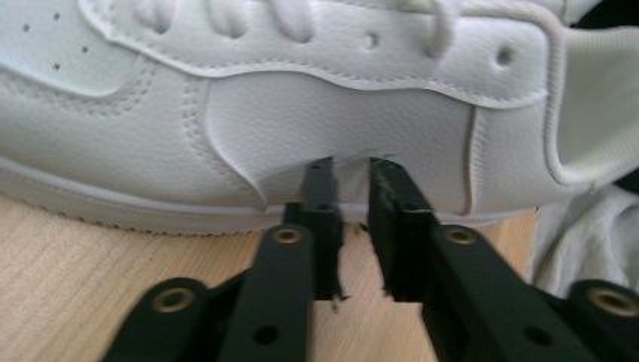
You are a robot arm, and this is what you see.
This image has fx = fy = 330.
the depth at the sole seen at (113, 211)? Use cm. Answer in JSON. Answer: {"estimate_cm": 9.4}
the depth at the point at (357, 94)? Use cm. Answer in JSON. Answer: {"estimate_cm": 9.4}
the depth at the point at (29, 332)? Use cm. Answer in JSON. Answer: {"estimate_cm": 9.9}
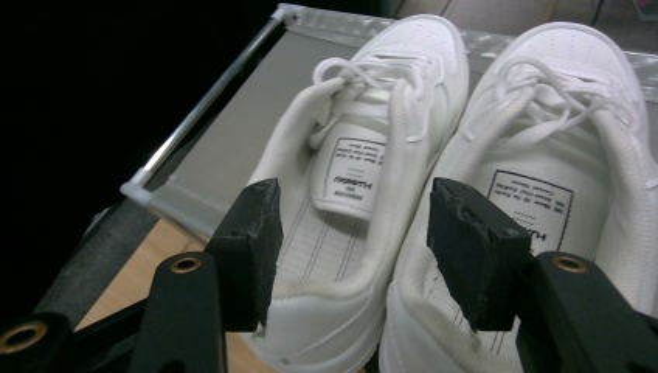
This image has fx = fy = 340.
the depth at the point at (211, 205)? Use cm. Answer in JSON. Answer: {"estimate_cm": 27.2}
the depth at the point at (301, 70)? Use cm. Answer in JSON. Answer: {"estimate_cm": 34.2}
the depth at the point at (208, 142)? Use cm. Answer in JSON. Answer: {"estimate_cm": 31.3}
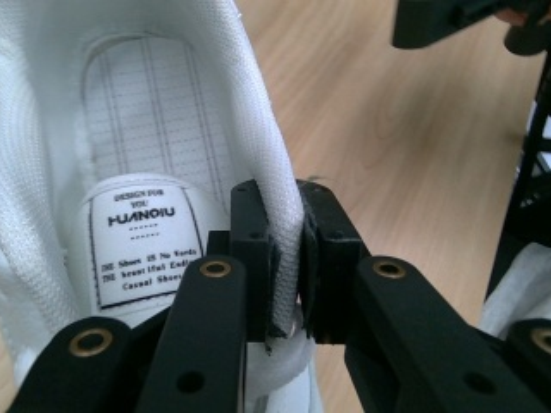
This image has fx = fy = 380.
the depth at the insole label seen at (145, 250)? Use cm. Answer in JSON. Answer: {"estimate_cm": 10.1}
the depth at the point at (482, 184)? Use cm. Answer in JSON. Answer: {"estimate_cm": 31.8}
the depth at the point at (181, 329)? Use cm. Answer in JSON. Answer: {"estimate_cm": 5.7}
